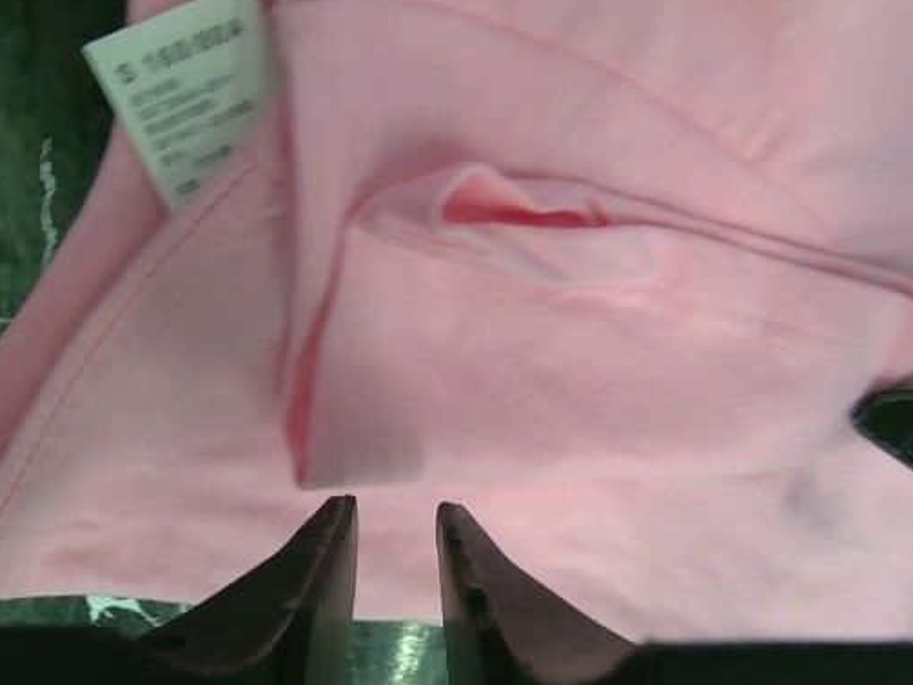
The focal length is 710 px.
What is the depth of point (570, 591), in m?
0.24
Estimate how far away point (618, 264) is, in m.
0.17
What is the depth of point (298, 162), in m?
0.14
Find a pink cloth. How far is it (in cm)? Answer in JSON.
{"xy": [567, 260], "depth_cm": 16.5}
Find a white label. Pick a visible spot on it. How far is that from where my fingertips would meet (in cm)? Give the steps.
Where the fingertips would meet: pixel (396, 522), depth ~ 14.9 cm
White label: pixel (187, 77), depth ~ 13.0 cm
Forward = object depth - fingertip depth = 13.0 - 14.9 = -1.9 cm
Right of the fingertips ~ -3.8 cm
Down from the fingertips ~ -8.5 cm
Straight-line distance = sqrt(forward**2 + right**2 + down**2) = sqrt((-1.9)**2 + (-3.8)**2 + (-8.5)**2) = 9.5 cm
